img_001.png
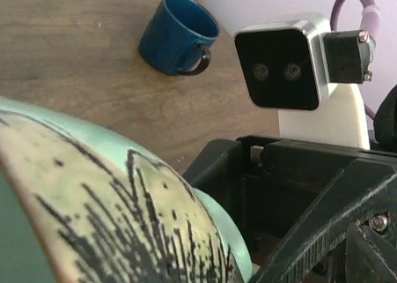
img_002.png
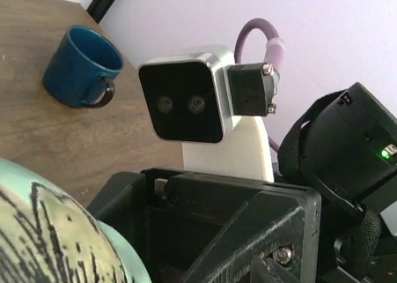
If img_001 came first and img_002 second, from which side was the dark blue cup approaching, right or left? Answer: Right
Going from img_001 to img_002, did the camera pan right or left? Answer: Right
